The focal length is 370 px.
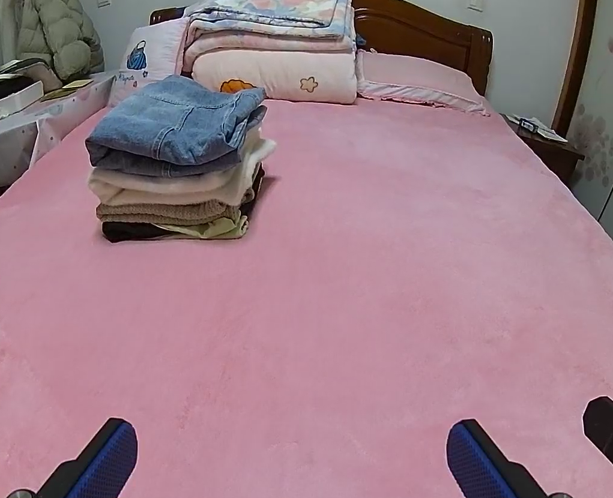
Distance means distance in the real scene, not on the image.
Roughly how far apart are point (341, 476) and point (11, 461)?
1.195 ft

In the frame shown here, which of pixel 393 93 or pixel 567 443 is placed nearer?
pixel 567 443

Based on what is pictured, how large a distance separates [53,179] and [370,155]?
0.829m

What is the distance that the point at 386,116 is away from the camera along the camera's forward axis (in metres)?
1.229

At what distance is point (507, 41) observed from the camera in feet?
5.109

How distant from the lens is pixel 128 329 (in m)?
0.435

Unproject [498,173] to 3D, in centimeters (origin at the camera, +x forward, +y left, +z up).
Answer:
(93.7, -53.7, 23.5)

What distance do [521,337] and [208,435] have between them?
1.421 ft

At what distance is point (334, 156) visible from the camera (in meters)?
0.893

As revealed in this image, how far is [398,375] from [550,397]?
0.712 ft

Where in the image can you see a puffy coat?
[56, 26]

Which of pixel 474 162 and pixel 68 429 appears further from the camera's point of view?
pixel 474 162

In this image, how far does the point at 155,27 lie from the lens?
1.145 m

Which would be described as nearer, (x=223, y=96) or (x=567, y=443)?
(x=567, y=443)

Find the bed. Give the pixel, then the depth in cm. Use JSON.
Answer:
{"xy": [350, 301], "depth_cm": 49.3}

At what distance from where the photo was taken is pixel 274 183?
761 mm

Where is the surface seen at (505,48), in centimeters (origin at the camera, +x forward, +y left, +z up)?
(158.5, -106.3, 113.9)

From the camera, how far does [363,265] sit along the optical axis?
0.560m

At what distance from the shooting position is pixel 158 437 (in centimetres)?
31.3
